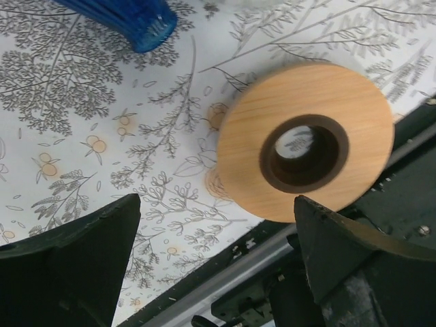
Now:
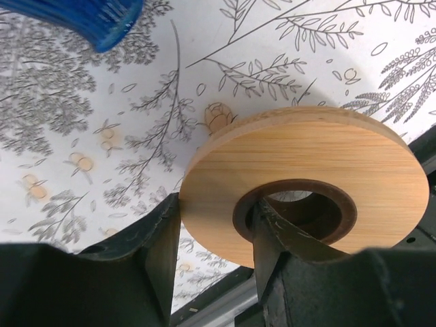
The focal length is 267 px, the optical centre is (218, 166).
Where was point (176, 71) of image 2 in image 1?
[190, 75]
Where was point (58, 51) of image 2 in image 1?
[96, 49]
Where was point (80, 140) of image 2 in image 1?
[99, 125]
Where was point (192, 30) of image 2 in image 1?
[207, 45]
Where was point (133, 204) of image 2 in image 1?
[135, 186]
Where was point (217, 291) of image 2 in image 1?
[198, 278]
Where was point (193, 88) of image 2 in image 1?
[201, 89]
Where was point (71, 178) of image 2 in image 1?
[84, 159]
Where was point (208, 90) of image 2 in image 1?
[213, 92]
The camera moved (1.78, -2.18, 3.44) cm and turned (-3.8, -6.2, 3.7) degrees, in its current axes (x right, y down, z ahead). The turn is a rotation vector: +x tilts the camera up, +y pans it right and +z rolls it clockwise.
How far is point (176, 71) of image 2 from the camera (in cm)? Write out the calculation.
Same point in image 1: (190, 75)
Lens distortion: small
Corrected for the turn = (190, 75) rotated by (3.8, 6.2, -3.7) degrees = (212, 57)
Shift in x = 212 - 176 = 36 px
Pixels from centre = 212 - 218 = -6 px
Depth = (focal length * move right - pixels from centre * move ahead) / shift = (267 * 1.78 - (-6) * 3.44) / 36 = (475.26 - (-20.64)) / 36 = 495.9 / 36 = 13.8 cm
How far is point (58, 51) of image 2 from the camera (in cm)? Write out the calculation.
Same point in image 1: (96, 49)
Lens distortion: small
Corrected for the turn = (96, 49) rotated by (3.8, 6.2, -3.7) degrees = (119, 40)
Shift in x = 119 - 58 = 61 px
Pixels from centre = 119 - 218 = -99 px
Depth = (focal length * move right - pixels from centre * move ahead) / shift = (267 * 1.78 - (-99) * 3.44) / 61 = (475.26 - (-340.56)) / 61 = 815.82 / 61 = 13.4 cm
